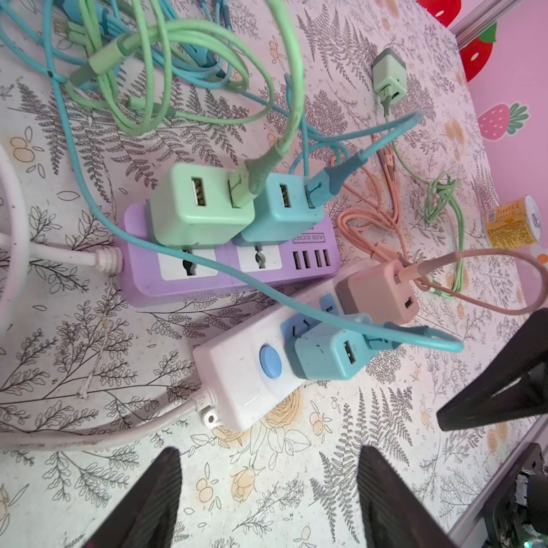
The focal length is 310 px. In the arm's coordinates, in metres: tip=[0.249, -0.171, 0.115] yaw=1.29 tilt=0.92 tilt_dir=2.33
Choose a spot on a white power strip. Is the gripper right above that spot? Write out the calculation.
White power strip: at (246, 392)
Where the gripper would land: (171, 429)
Error right in the image: about 0.036 m
Error up in the image: about 0.018 m
Image right, in the arm's axes = (cos(yaw), sin(yaw)) = (cos(1.29), sin(1.29)) = (0.277, 0.961)
Image up, in the arm's axes = (-sin(yaw), cos(yaw)) = (-0.961, 0.277)
Move = error right * image right + error up * image up = 0.036 * (0.277, 0.961) + 0.018 * (-0.961, 0.277) = (-0.007, 0.040) m
New position = tip + move = (0.249, -0.171) + (-0.007, 0.040) = (0.242, -0.131) m
Distance to move = sqrt((-0.007)^2 + 0.040^2) = 0.041 m
Lined up (within 0.02 m)? 0.041 >= 0.02, so no
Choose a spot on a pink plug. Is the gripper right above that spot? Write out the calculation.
Pink plug: at (371, 292)
Where the gripper would land: (171, 429)
Error right in the image: about 0.115 m
Error up in the image: about 0.080 m
Image right, in the arm's axes = (cos(yaw), sin(yaw)) = (cos(1.29), sin(1.29)) = (0.277, 0.961)
Image up, in the arm's axes = (-sin(yaw), cos(yaw)) = (-0.961, 0.277)
Move = error right * image right + error up * image up = 0.115 * (0.277, 0.961) + 0.080 * (-0.961, 0.277) = (-0.045, 0.133) m
New position = tip + move = (0.249, -0.171) + (-0.045, 0.133) = (0.204, -0.038) m
Distance to move = sqrt((-0.045)^2 + 0.133^2) = 0.140 m
Lined up (within 0.02 m)? 0.140 >= 0.02, so no
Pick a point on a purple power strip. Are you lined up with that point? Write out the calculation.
Purple power strip: at (310, 254)
Where the gripper would land: (171, 429)
Error right in the image: about 0.088 m
Error up in the image: about 0.111 m
Image right, in the arm's axes = (cos(yaw), sin(yaw)) = (cos(1.29), sin(1.29)) = (0.277, 0.961)
Image up, in the arm's axes = (-sin(yaw), cos(yaw)) = (-0.961, 0.277)
Move = error right * image right + error up * image up = 0.088 * (0.277, 0.961) + 0.111 * (-0.961, 0.277) = (-0.082, 0.115) m
New position = tip + move = (0.249, -0.171) + (-0.082, 0.115) = (0.167, -0.056) m
Distance to move = sqrt((-0.082)^2 + 0.115^2) = 0.141 m
Lined up (within 0.02 m)? 0.141 >= 0.02, so no
